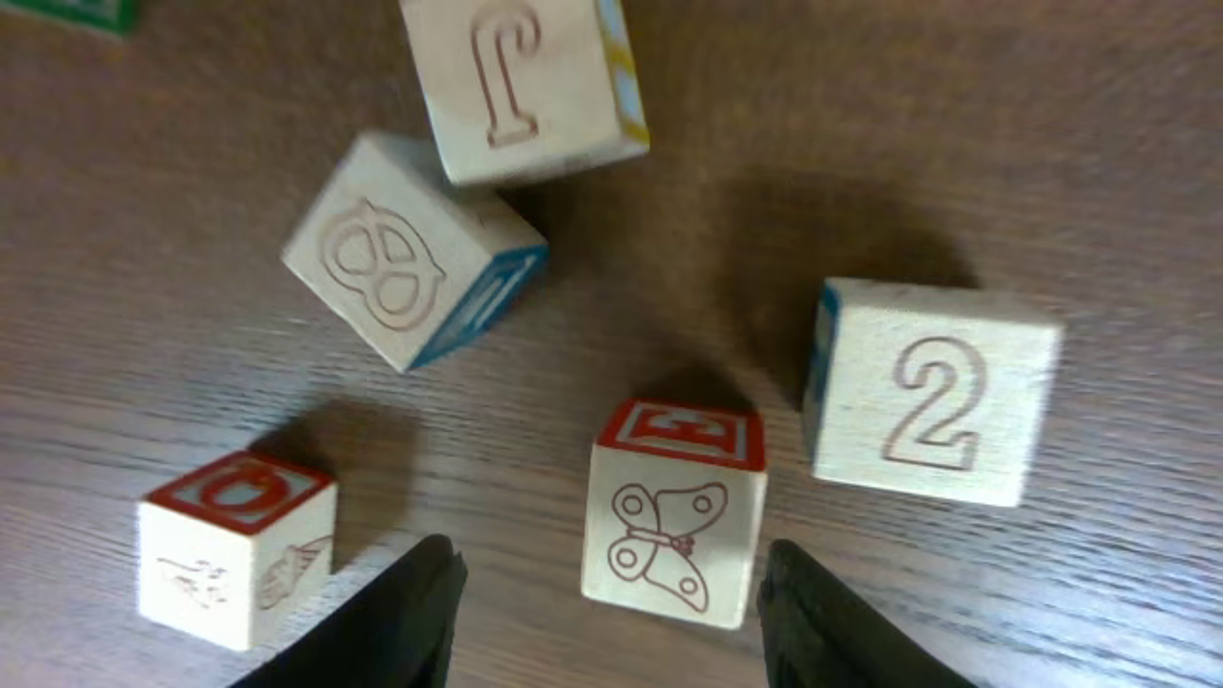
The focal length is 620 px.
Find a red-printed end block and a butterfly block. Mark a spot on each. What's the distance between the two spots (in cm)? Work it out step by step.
Red-printed end block: at (660, 429), depth ≈ 11.7 cm
Butterfly block: at (239, 522), depth ≈ 13.3 cm
Difference in the image plane ≈ 9.2 cm
Depth difference = 13.3 - 11.7 = 1.6 cm
Straight-line distance = √(difference in the image plane² + depth difference²) = √(9.2² + 1.6²) = 9.3 cm
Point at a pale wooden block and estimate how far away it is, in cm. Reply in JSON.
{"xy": [931, 356], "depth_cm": 9.2}
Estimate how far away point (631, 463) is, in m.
0.106
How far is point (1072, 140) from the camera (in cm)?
10.8
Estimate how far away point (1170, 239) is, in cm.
10.8
